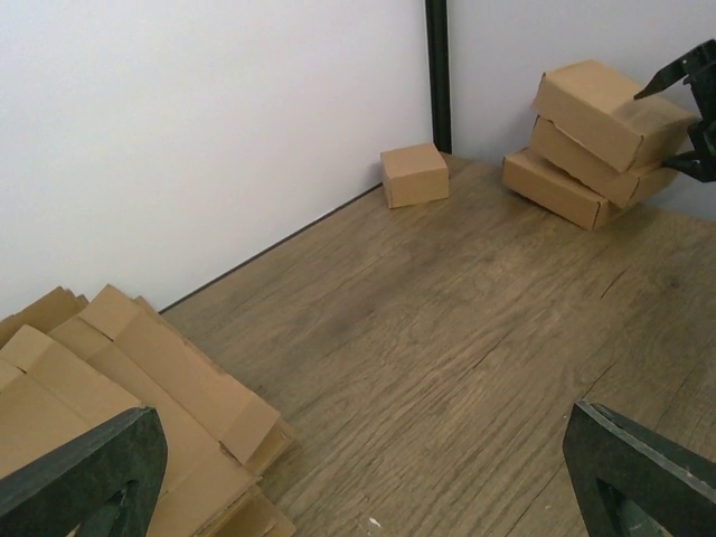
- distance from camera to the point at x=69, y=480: 7 centimeters.
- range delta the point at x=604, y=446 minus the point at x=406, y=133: -82 centimeters.
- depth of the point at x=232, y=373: 53 centimeters.
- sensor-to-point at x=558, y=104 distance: 60 centimeters.
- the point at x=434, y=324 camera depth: 54 centimeters.
